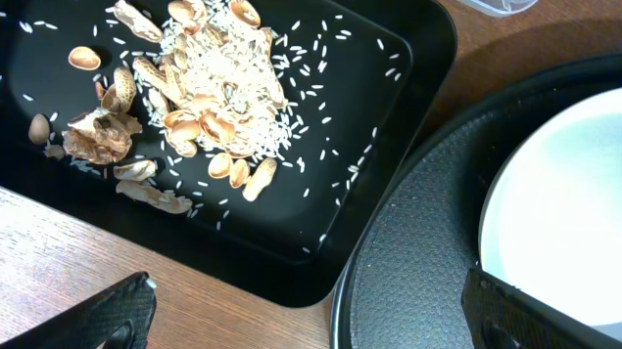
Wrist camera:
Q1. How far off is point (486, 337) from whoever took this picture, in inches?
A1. 3.3 inches

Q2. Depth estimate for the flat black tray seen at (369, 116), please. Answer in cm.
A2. 20.7 centimeters

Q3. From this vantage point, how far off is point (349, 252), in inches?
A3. 7.3 inches

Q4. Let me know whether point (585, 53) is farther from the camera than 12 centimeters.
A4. yes

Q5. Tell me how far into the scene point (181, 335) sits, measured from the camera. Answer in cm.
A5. 23.7 centimeters

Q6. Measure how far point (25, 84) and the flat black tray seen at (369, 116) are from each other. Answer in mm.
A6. 222 millimeters

